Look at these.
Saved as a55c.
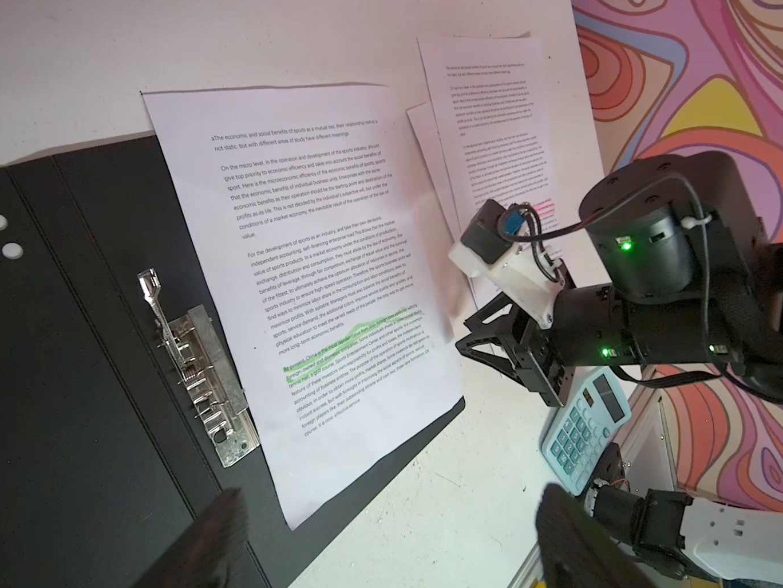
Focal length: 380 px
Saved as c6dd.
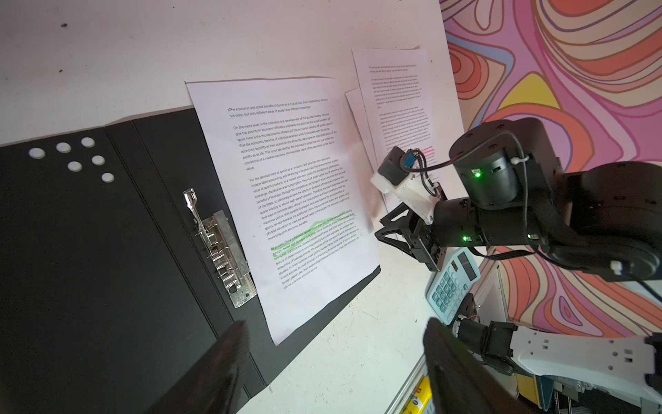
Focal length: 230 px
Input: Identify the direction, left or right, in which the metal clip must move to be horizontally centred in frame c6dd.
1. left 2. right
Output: 2. right
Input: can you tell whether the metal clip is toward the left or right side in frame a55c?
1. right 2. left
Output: 2. left
